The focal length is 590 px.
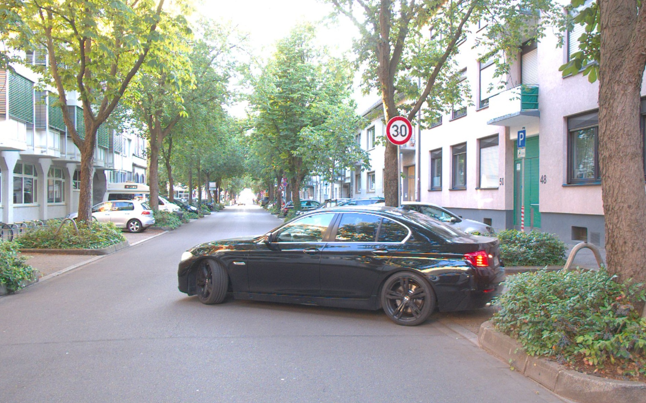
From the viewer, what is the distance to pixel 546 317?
19.9ft

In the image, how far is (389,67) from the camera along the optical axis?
1317cm

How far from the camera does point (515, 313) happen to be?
6027 millimetres

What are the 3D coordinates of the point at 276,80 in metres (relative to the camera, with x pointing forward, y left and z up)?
(36.42, 2.88, 7.14)

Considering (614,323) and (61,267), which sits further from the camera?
(61,267)

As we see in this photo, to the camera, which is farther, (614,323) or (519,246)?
(519,246)

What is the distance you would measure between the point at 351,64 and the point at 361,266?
7.83 m

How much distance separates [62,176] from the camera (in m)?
35.2

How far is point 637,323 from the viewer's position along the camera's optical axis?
4.91 m

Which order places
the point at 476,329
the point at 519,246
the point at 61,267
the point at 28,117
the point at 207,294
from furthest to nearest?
1. the point at 28,117
2. the point at 61,267
3. the point at 519,246
4. the point at 207,294
5. the point at 476,329

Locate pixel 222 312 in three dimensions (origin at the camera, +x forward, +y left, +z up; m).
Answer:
(7.99, 1.36, -1.44)

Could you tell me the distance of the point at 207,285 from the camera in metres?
8.78

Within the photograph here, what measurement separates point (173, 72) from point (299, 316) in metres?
12.8

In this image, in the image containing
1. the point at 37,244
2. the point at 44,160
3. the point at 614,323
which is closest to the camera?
the point at 614,323

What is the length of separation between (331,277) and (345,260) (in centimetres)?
34

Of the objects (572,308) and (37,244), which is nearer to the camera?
(572,308)

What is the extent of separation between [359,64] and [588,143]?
748cm

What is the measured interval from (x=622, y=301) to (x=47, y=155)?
92.7 feet

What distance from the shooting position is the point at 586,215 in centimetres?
1613

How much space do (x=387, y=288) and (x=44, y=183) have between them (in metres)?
28.5

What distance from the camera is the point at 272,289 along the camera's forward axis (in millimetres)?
8252

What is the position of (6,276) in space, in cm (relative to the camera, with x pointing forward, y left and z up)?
(1006, 537, -122)

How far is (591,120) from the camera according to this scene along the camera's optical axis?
52.4ft
